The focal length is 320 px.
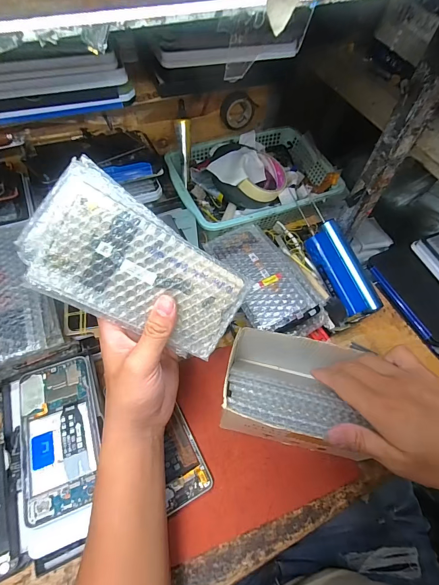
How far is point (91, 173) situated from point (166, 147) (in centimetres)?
30.8

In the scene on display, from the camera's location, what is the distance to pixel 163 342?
0.266m

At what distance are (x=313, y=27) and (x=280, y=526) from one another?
62.7 cm

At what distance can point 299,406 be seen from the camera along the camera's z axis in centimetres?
32.6

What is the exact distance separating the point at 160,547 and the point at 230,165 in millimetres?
485

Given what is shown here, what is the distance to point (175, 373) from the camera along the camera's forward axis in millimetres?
322

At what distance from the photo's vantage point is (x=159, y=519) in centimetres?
27.5

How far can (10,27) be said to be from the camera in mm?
147

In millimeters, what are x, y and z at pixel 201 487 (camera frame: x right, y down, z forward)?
(-19, 212, 347)

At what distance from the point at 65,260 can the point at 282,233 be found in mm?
369

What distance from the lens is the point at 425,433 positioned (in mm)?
252

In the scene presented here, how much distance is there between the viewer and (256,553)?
32.7 centimetres

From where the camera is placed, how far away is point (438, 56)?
0.970 feet

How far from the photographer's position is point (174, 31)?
0.346 m

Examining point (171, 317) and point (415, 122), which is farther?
point (415, 122)

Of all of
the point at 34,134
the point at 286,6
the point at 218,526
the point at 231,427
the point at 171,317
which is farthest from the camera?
the point at 34,134

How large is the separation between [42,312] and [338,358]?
33.0 centimetres

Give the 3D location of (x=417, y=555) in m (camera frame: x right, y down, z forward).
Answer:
(0.262, 0.347, 0.420)

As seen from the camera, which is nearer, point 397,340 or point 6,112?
point 6,112

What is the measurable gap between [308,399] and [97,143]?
0.423 metres

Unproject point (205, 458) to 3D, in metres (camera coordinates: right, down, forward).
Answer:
(-0.016, 0.190, 0.363)

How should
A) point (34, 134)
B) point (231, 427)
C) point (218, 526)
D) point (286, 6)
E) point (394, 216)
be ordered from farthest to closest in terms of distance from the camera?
point (394, 216) > point (34, 134) > point (231, 427) > point (218, 526) > point (286, 6)
